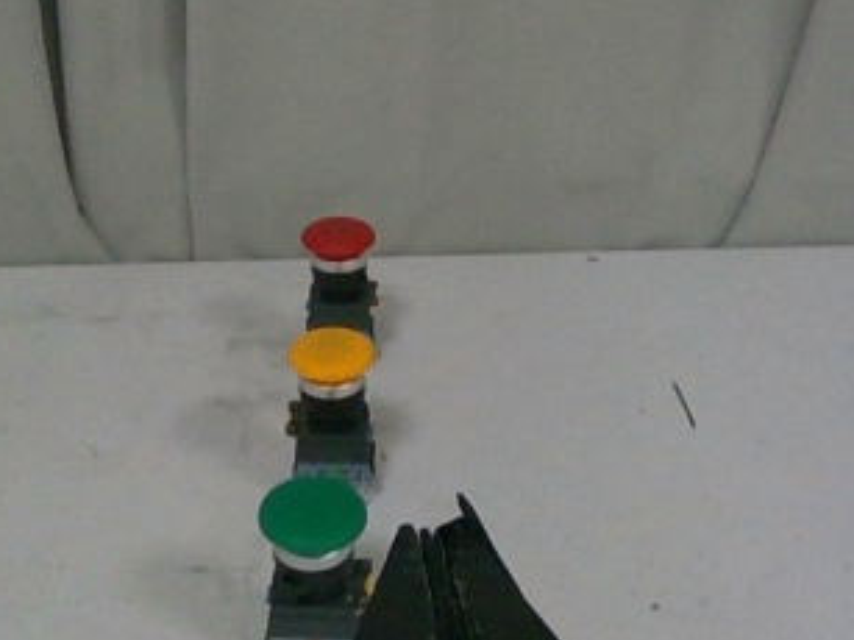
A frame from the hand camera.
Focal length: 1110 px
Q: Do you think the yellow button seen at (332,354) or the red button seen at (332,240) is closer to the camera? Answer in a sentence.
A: Depth-wise, of the yellow button seen at (332,354) and the red button seen at (332,240), the nearer is the yellow button.
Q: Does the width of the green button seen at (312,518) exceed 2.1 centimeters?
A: yes
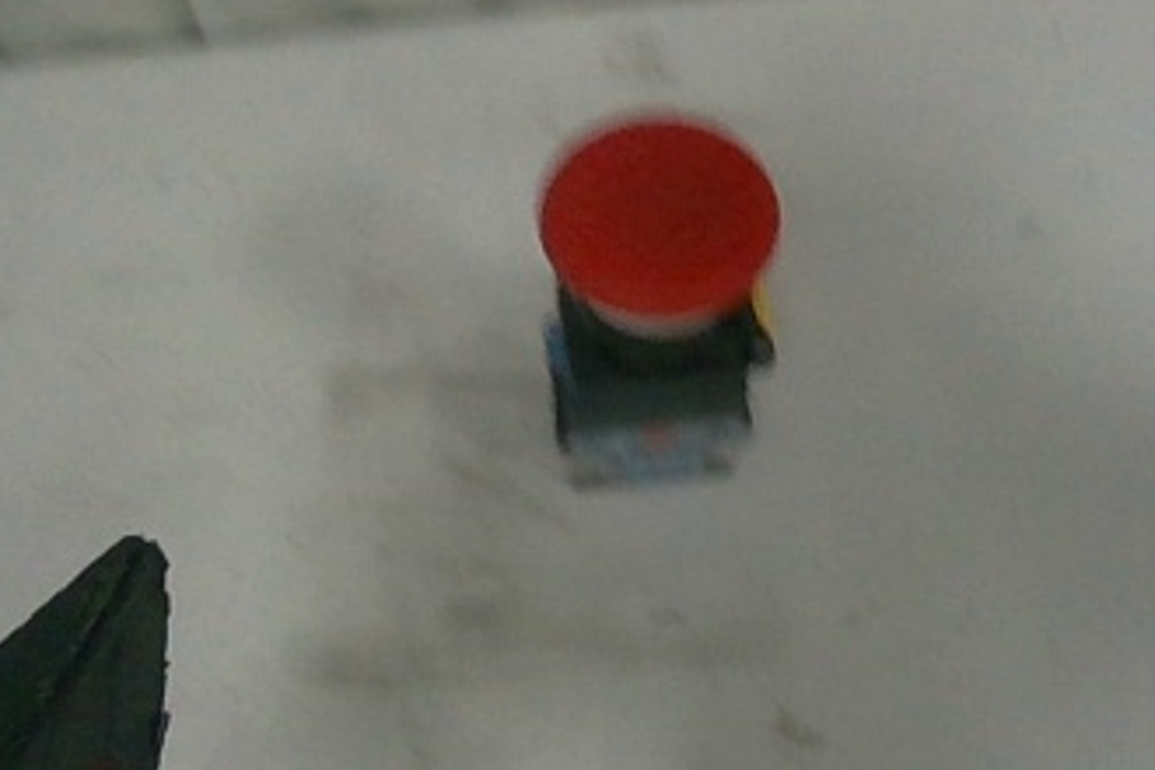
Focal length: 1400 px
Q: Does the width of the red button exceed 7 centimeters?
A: no
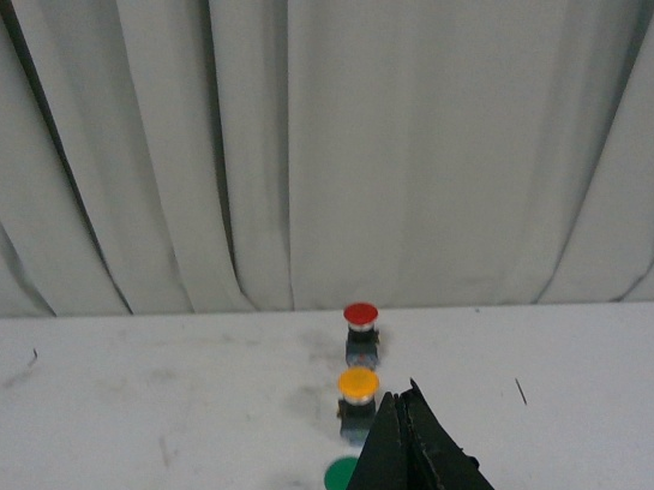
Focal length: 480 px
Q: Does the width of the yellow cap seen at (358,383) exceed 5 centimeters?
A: no
